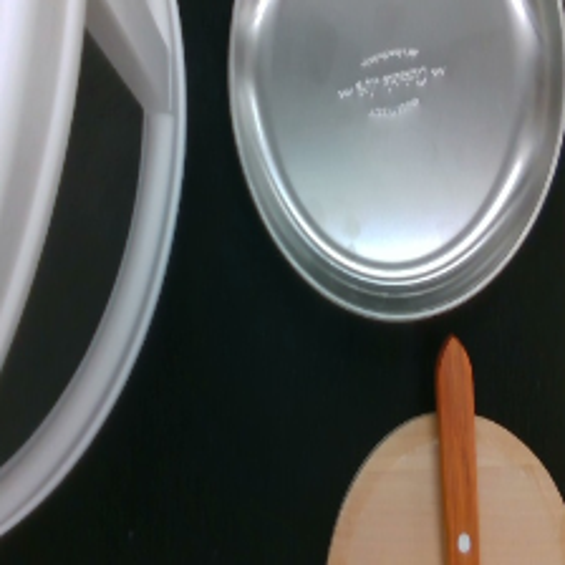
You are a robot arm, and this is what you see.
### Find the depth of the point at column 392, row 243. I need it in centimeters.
The depth is 31.7 cm.

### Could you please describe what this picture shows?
A dark surface holds a shiny metal dish with lettering on it, a pale round wooden piece with a reddish-brown wooden handle over it, and part of a curved white object at the left.

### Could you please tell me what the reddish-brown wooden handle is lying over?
A pale, round wooden piece

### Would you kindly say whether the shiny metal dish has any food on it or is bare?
It is bare

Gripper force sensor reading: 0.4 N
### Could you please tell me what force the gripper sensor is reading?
0.4 N

